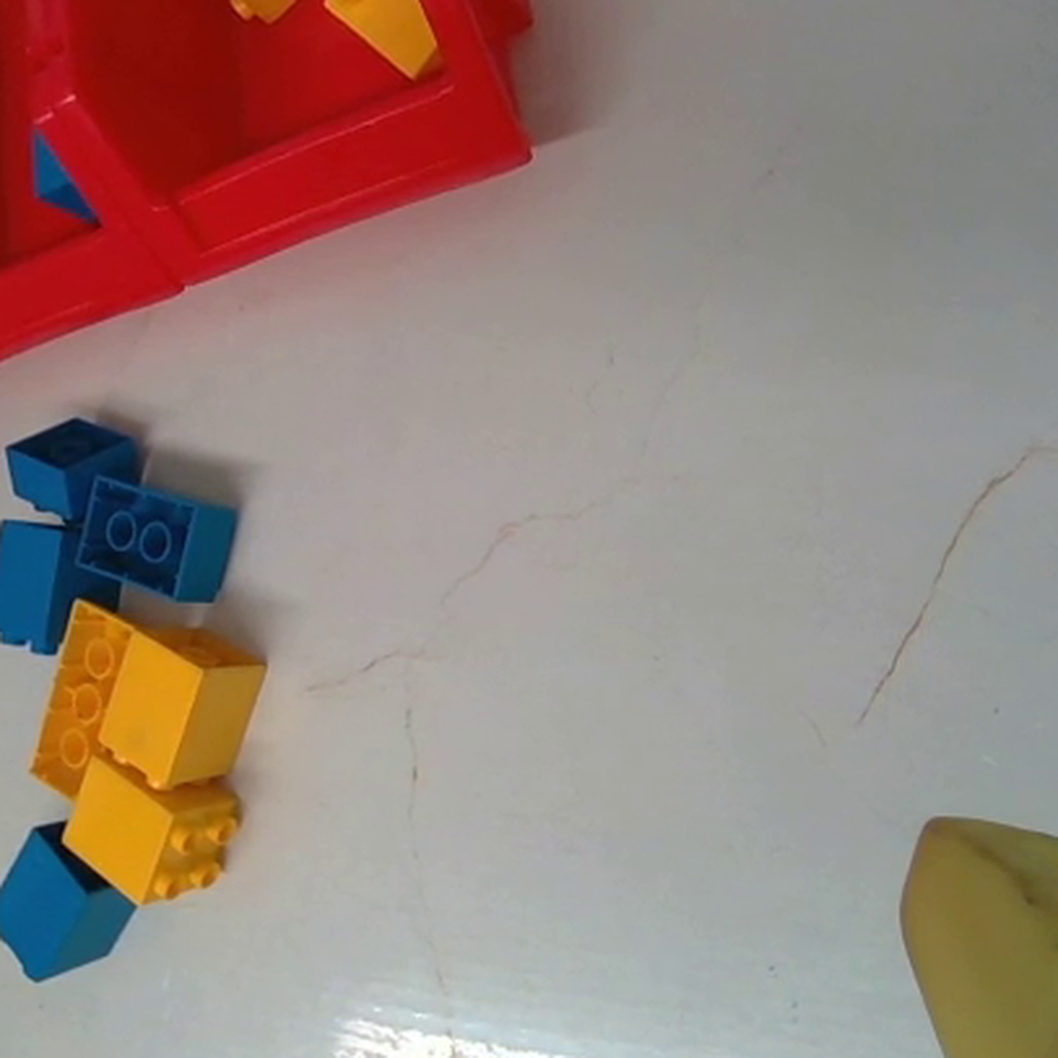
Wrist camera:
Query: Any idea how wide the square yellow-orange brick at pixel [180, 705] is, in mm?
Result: 43 millimetres
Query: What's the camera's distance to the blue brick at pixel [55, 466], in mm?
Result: 339 millimetres
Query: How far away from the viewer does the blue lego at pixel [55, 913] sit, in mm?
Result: 323 millimetres
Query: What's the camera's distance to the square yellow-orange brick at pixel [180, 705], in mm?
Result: 305 millimetres
